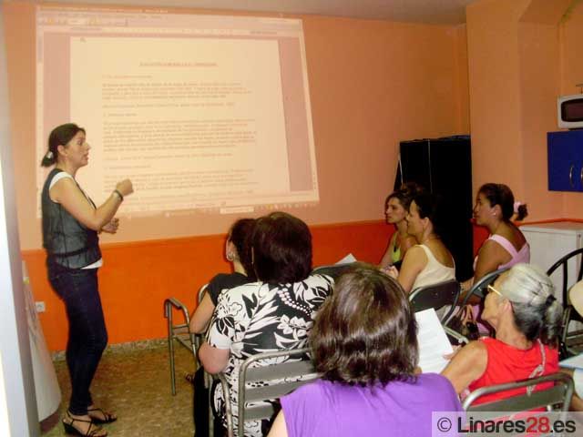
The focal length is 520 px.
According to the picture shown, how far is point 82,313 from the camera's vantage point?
8.37 feet

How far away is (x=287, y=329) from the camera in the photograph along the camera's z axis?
5.54 feet

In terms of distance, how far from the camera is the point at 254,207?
4.17m

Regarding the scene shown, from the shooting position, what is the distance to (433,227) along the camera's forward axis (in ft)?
9.35

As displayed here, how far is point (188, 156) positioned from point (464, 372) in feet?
9.70

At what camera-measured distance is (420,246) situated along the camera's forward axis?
8.76 feet

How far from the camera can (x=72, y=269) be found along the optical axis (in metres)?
2.56

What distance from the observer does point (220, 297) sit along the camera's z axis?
1.69 meters

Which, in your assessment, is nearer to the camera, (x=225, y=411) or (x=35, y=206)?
(x=225, y=411)

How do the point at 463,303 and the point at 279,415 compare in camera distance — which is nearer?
the point at 279,415

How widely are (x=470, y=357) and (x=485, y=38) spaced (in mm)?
3498

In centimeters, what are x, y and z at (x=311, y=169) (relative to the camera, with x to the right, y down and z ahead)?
(16, -41, 439)

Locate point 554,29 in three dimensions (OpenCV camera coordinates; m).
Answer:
(2.07, -1.49, 4.12)

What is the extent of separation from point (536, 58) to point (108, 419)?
391 cm

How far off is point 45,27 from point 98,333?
2272 millimetres

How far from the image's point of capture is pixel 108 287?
386 centimetres

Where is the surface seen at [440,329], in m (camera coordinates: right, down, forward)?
(0.47, 0.35, 1.66)

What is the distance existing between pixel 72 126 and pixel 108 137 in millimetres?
1059

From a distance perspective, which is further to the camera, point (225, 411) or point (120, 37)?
point (120, 37)

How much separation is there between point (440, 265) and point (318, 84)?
2.32 m

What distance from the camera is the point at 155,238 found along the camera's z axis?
395cm

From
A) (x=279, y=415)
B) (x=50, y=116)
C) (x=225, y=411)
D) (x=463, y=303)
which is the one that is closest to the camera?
(x=279, y=415)

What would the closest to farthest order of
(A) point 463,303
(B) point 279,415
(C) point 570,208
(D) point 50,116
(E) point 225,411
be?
1. (B) point 279,415
2. (E) point 225,411
3. (A) point 463,303
4. (D) point 50,116
5. (C) point 570,208
